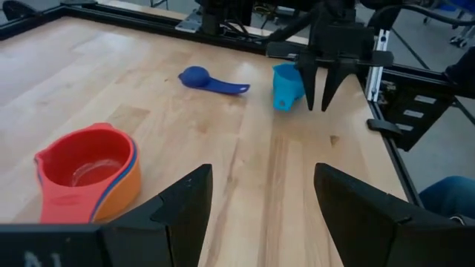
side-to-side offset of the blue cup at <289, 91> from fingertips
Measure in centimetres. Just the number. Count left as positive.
-7.0

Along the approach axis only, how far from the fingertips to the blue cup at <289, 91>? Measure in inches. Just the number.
11.5

